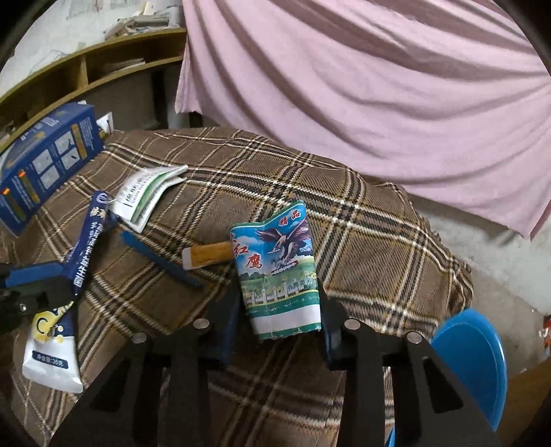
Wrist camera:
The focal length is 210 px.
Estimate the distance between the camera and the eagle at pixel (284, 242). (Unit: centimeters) Roughly 10.0 centimetres.
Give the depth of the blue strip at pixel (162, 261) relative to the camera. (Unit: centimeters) Roughly 13.1 centimetres.
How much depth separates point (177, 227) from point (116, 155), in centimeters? Roughly 5.1 centimetres.
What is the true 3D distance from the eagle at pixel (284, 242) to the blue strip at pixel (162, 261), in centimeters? Roughly 9.0 centimetres.
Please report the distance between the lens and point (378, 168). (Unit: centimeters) Roughly 66.7 centimetres.
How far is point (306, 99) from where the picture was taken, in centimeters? Roughly 60.5 centimetres.
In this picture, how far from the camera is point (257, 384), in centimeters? Roughly 8.7 centimetres.
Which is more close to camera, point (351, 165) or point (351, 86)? Point (351, 86).
